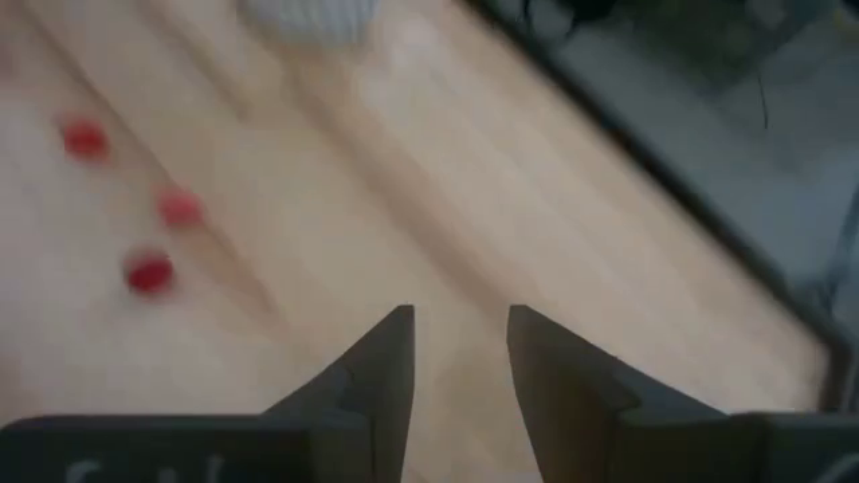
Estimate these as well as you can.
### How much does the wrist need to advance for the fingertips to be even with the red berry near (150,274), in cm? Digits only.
14.2

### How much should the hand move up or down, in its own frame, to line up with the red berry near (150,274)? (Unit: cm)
down 5.4

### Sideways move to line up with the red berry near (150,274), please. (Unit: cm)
left 17.7

